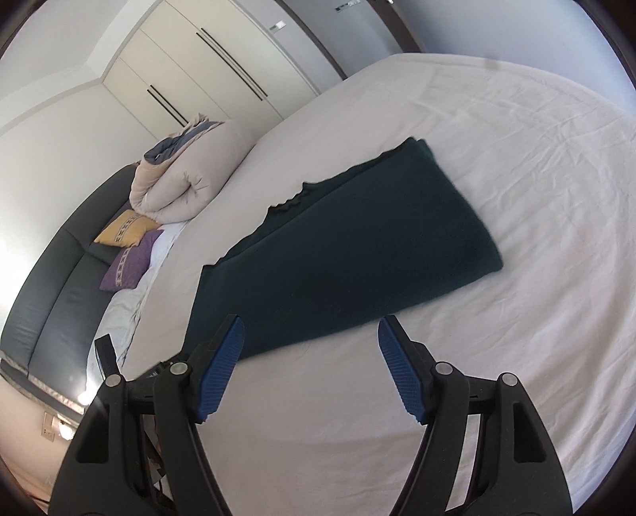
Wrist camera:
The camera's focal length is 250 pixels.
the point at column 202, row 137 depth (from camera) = 1.15 m.
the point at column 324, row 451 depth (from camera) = 0.17 m.
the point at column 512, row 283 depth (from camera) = 0.16 m.
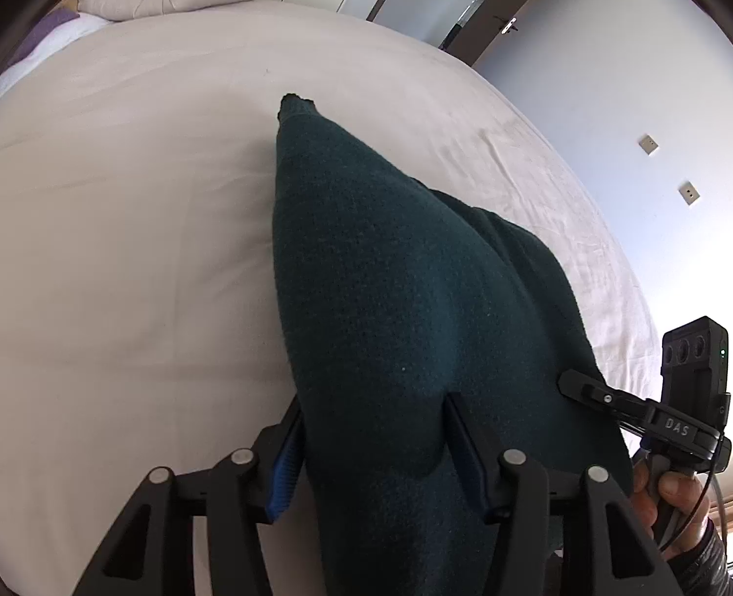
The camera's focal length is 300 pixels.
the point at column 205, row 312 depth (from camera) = 0.13 m.
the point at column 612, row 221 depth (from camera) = 1.02 m.
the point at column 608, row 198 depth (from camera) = 1.02 m.
